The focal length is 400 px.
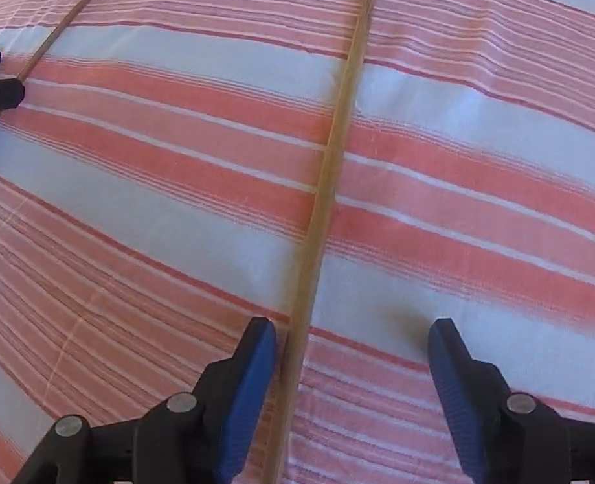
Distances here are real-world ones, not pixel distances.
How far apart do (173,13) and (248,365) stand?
0.614 feet

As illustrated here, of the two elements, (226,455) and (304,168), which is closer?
(226,455)

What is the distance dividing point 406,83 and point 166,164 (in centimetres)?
10.5

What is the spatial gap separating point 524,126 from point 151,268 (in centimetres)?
15.6

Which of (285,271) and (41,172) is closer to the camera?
(285,271)

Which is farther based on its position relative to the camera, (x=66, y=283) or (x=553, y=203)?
(x=66, y=283)

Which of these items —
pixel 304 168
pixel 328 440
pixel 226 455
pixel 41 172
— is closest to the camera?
pixel 226 455

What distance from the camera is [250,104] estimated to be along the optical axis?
158mm

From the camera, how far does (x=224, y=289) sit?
13.8 cm

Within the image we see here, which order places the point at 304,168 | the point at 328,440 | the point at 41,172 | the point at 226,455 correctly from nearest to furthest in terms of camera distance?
the point at 226,455 < the point at 328,440 < the point at 304,168 < the point at 41,172

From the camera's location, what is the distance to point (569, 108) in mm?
132

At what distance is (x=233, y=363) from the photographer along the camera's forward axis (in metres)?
0.098

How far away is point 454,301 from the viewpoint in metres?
0.123

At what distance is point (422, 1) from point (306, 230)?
0.127 m

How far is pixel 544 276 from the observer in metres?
0.118

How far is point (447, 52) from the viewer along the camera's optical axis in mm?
149

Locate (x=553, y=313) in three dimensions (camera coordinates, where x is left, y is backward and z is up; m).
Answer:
(-0.087, -0.114, -0.026)

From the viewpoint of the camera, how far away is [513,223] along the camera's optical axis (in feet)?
0.412

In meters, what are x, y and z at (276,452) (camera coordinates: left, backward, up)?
(0.009, -0.119, -0.070)

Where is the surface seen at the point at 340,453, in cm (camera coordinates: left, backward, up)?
(-1.2, -11.6, -6.9)

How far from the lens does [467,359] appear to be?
92mm

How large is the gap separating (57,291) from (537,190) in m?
0.199

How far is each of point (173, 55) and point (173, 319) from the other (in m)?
0.126
